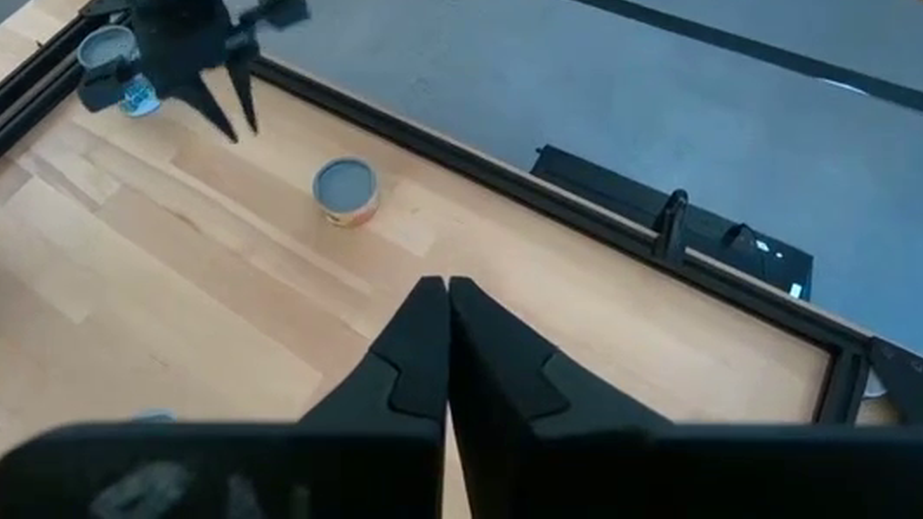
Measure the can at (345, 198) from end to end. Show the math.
Actual span ~ 7.1 cm
Opposite edges: (345, 158), (345, 226)
Span in the image = 226 - 158 = 68 px
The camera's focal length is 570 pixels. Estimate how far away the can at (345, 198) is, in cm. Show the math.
Distance from the camera = focal length * actual span / span in the image = 570 * 7.1 / 68 = 59.5 cm
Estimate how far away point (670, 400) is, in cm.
46.9
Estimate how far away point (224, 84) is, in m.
0.679
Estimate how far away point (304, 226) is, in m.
0.582
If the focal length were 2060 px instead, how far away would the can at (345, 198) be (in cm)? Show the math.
Distance from the camera = focal length * actual span / span in the image = 2060 * 7.1 / 68 = 215.1 cm
